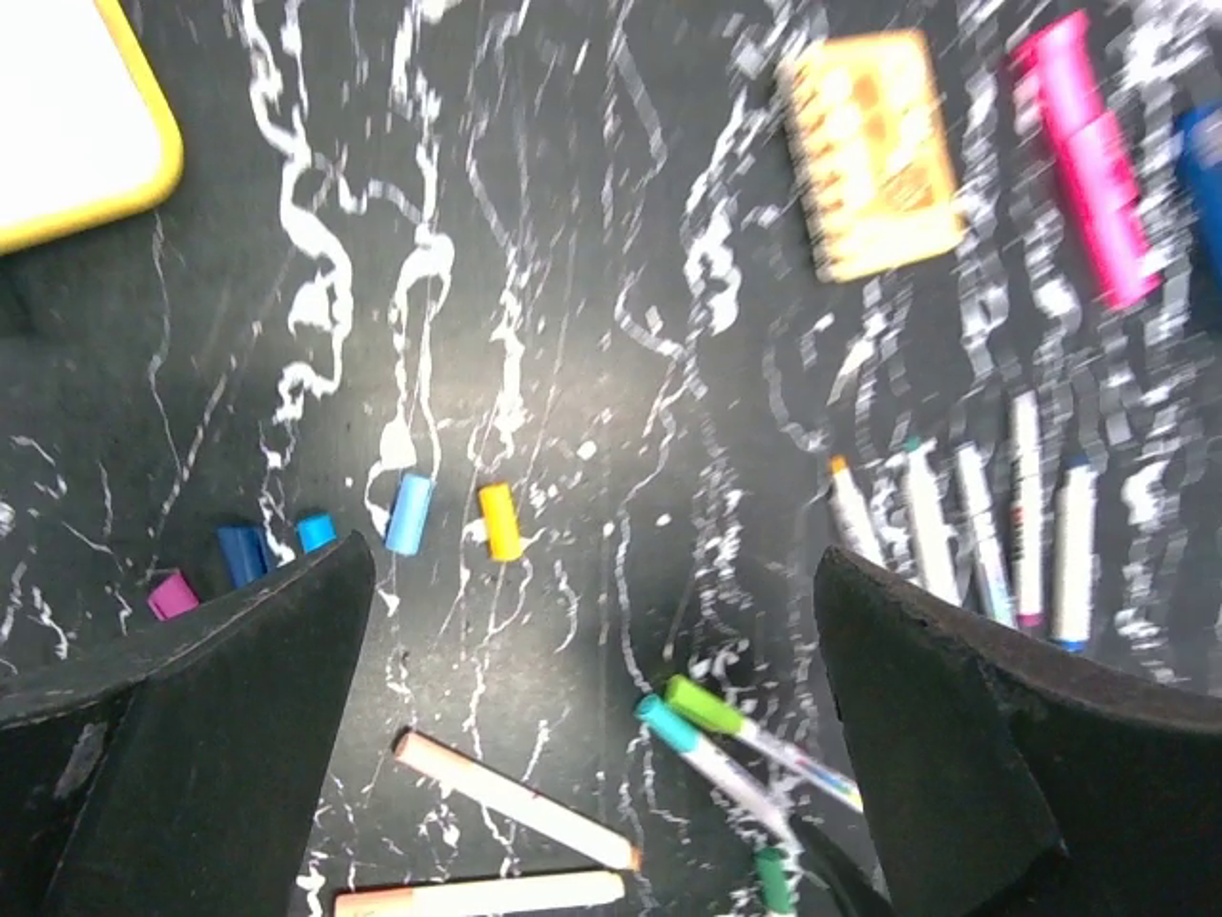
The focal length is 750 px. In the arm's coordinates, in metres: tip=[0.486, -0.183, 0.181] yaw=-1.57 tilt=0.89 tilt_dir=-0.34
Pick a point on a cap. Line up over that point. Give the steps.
Cap: at (690, 698)
Spot straight below the gripper: (443, 492)
Offset right in the picture ~ 0.108 m
Offset up in the picture ~ -0.097 m
Picture right, in the arm's axes = (cos(yaw), sin(yaw)) = (cos(-1.57), sin(-1.57)) = (0.001, -1.000)
Picture up, in the arm's axes = (-sin(yaw), cos(yaw)) = (1.000, 0.001)
Move = offset right * picture right + offset up * picture up = 0.108 * (0.001, -1.000) + (-0.097) * (1.000, 0.001) = (-0.097, -0.108) m
Target = tip + move = (0.486, -0.183) + (-0.097, -0.108) = (0.389, -0.291) m
Length of the move = sqrt((-0.097)**2 + (-0.108)**2) = 0.145 m
Lined up before the move (within 0.02 m)? 0.145 >= 0.02, so no
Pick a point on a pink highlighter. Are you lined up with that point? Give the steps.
Pink highlighter: at (1083, 132)
Spot straight below the gripper: (443, 492)
Offset right in the picture ~ 0.341 m
Offset up in the picture ~ 0.185 m
Picture right, in the arm's axes = (cos(yaw), sin(yaw)) = (cos(-1.57), sin(-1.57)) = (0.001, -1.000)
Picture up, in the arm's axes = (-sin(yaw), cos(yaw)) = (1.000, 0.001)
Move = offset right * picture right + offset up * picture up = 0.341 * (0.001, -1.000) + 0.185 * (1.000, 0.001) = (0.185, -0.341) m
Target = tip + move = (0.486, -0.183) + (0.185, -0.341) = (0.671, -0.524) m
Length of the move = sqrt(0.185**2 + (-0.341)**2) = 0.388 m
Lined up (within 0.02 m)? 0.388 >= 0.02, so no
